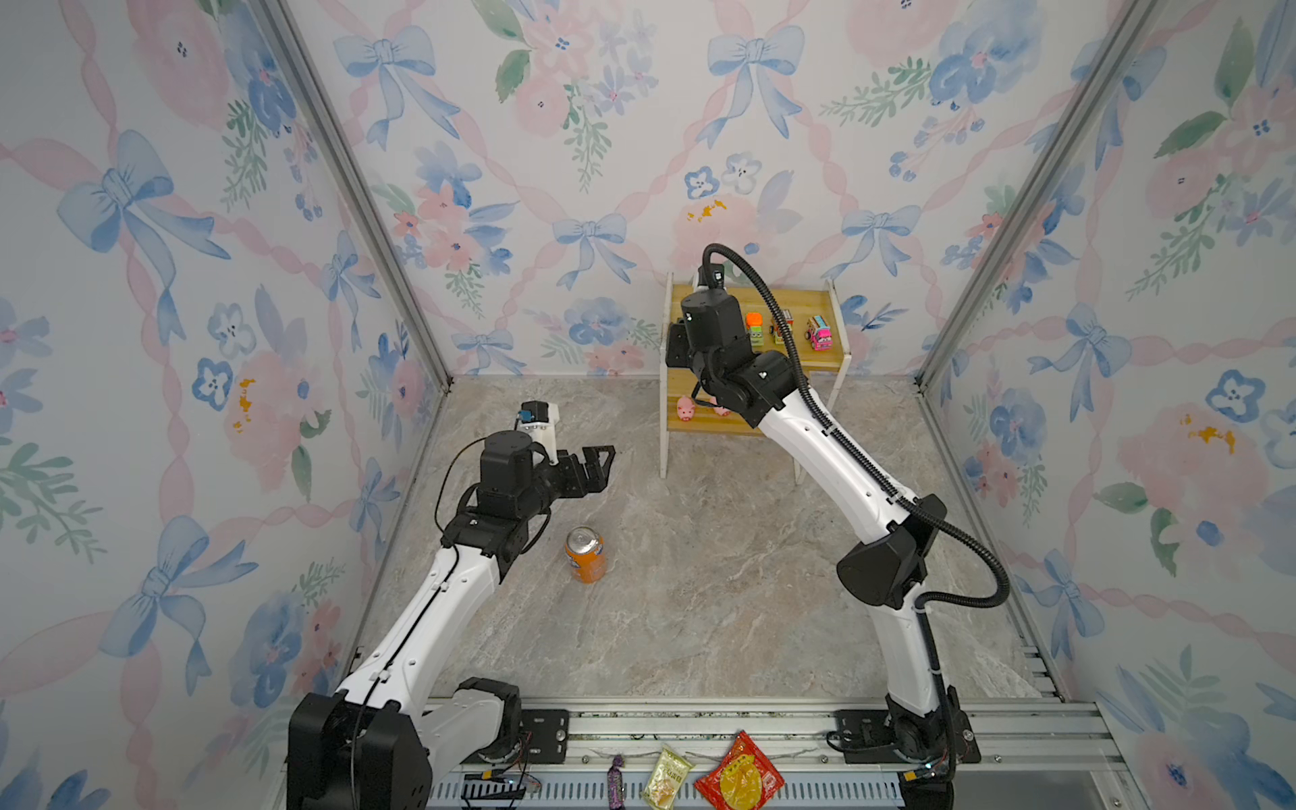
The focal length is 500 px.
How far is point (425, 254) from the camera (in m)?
1.009
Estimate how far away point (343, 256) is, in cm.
88.7
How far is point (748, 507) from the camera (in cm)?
101.7
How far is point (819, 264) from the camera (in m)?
1.034
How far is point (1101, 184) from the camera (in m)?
0.789
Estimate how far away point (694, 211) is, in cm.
95.1
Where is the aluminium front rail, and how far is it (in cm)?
(1068, 739), 77.5 cm
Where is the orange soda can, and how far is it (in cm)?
(584, 548), 83.2 cm
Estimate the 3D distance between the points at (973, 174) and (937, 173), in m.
0.064
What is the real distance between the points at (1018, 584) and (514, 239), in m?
1.182
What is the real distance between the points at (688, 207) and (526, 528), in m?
0.677
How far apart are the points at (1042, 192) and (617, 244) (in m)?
0.763
